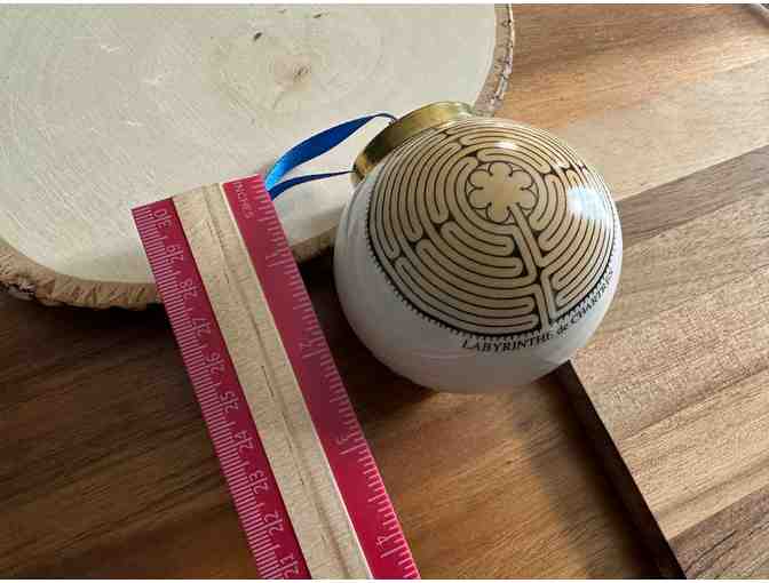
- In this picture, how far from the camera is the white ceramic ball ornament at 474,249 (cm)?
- I'd say 24.1 cm.
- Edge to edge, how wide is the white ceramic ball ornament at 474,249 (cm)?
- Just about 6.8 cm.
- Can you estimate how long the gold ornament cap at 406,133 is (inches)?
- Roughly 1.3 in at its longest.
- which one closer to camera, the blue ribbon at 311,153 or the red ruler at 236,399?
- The red ruler is in front.
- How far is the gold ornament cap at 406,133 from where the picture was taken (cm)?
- About 27.5 cm from the camera.
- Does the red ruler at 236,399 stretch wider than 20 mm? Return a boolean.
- True
